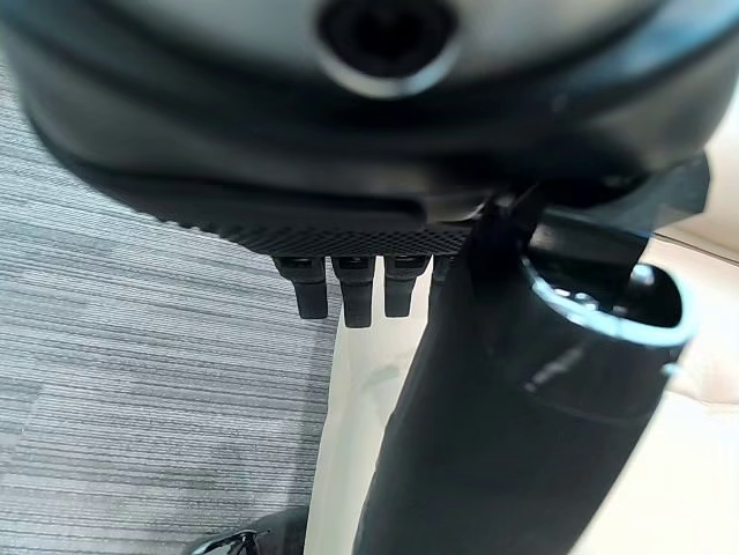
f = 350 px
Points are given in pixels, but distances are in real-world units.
Find the distance between point <357, 239> and point <117, 271>. -> 619 millimeters
How much farther into the scene does point <306, 195> lie than point <27, 64>? -> 22 millimeters
Which one is closer to the lens, point <711, 148> or point <185, 315>, in this image? -> point <711, 148>
